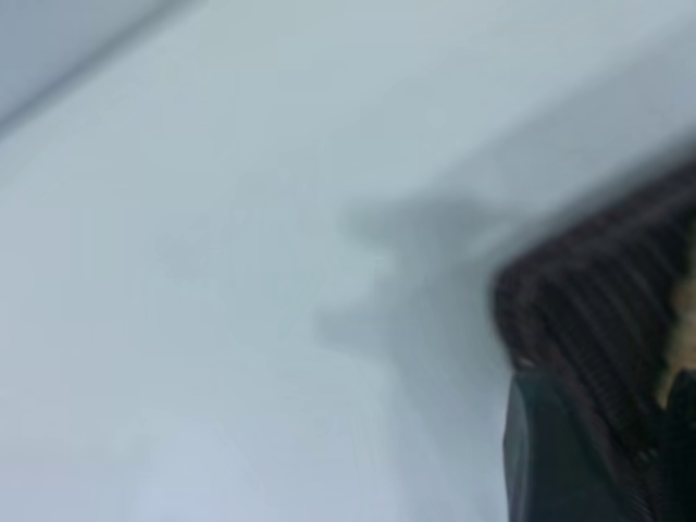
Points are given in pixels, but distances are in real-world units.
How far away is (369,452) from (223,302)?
0.158 metres

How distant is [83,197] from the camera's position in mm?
525

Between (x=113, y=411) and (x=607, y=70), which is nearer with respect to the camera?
(x=607, y=70)

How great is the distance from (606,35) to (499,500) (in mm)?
342

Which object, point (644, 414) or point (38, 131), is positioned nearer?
point (644, 414)

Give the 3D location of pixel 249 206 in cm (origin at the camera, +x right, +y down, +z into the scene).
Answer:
(-8.1, -4.8, 50.9)

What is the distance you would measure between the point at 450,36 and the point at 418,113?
6.0 centimetres

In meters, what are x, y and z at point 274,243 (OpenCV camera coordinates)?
(-0.062, -0.020, 0.507)

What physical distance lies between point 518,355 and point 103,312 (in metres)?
0.318

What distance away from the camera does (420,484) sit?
0.494 metres

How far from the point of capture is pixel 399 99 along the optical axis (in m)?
0.494

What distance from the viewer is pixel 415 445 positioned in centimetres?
49.4

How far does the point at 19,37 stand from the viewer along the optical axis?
1.734 feet

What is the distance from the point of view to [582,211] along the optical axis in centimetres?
47.8

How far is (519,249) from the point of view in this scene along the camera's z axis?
1.588 feet

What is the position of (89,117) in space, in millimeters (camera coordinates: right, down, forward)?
(-207, -118, 524)

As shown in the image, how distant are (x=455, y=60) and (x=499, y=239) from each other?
135 mm

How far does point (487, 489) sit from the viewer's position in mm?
488

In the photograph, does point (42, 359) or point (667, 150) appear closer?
point (667, 150)

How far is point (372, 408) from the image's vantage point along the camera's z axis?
0.499 m

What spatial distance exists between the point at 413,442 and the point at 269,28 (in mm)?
329
